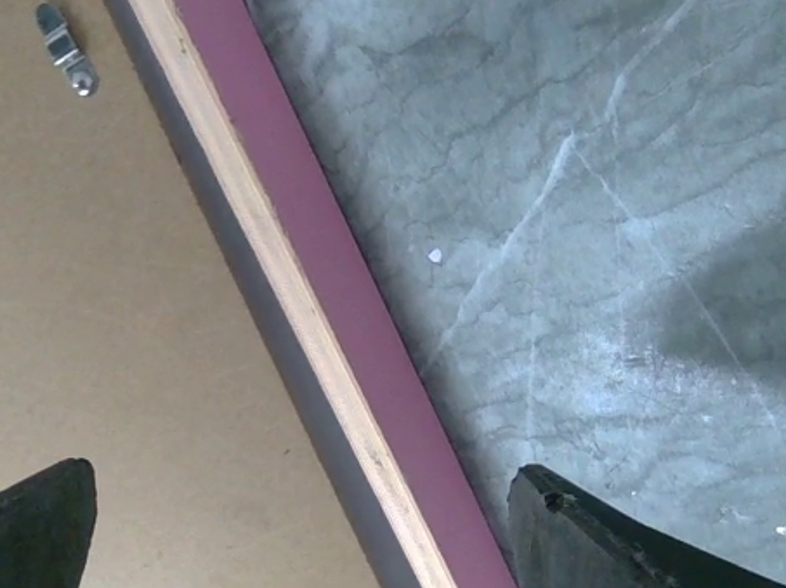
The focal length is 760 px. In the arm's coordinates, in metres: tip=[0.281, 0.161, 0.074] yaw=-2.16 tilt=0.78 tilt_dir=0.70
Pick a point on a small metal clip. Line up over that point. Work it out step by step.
Small metal clip: pixel (70, 59)
Going straight down, the gripper lands at: (486, 340)
Error right in the image ≈ -0.112 m
Error up in the image ≈ 0.053 m
Image right, in the arm's axes = (cos(yaw), sin(yaw)) = (cos(-2.16), sin(-2.16)) = (-0.556, -0.831)
Image up, in the arm's axes = (-sin(yaw), cos(yaw)) = (0.831, -0.556)
Move = error right × image right + error up × image up = -0.112 × (-0.556, -0.831) + 0.053 × (0.831, -0.556) = (0.106, 0.064) m
Goal = tip + move = (0.281, 0.161) + (0.106, 0.064) = (0.387, 0.225) m
Distance to move = √(0.106² + 0.064²) = 0.124 m
Lined up before the move (within 0.02 m)? 0.124 ≥ 0.02, so no
